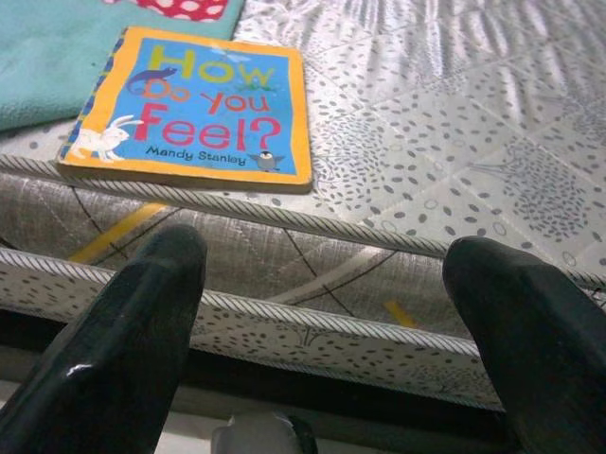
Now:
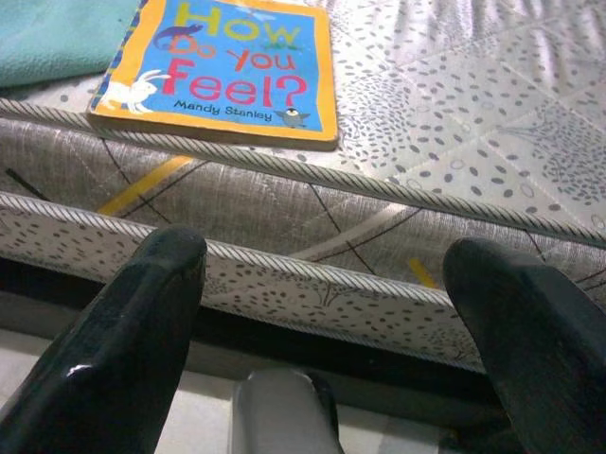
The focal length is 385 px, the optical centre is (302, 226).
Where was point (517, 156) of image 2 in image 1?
[489, 194]
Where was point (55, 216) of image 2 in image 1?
[23, 264]
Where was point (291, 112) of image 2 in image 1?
[265, 155]
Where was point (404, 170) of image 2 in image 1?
[379, 212]
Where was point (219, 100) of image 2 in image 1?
[192, 145]
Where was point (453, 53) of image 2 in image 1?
[424, 91]
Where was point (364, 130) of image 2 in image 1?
[338, 171]
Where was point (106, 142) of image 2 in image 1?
[76, 190]
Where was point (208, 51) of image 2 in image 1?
[182, 94]
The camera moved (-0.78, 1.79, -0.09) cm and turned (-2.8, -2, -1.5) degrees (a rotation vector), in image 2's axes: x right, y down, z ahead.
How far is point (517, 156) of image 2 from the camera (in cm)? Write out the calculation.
Same point in image 1: (489, 194)
Lens distortion: small
Without the rotation = (489, 194) rotated by (2.8, 2, 1.5) degrees = (508, 179)
Disparity in y = 179 − 156 = 23 px
Pixels from centre = 179 − 226 = -47 px
Depth = (focal length × move down − pixels from centre × move ahead) / disparity = (385 × 1.79 − (-47) × (-0.09)) / 23 = (689.15 − 4.23) / 23 = 684.92 / 23 = 29.8 cm
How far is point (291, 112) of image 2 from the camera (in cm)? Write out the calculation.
Same point in image 1: (265, 155)
Lens distortion: small
Without the rotation = (265, 155) rotated by (2.8, 2, 1.5) degrees = (280, 135)
Disparity in y = 135 − 112 = 23 px
Pixels from centre = 135 − 226 = -91 px
Depth = (focal length × move down − pixels from centre × move ahead) / disparity = (385 × 1.79 − (-91) × (-0.09)) / 23 = (689.15 − 8.19) / 23 = 680.96 / 23 = 29.6 cm
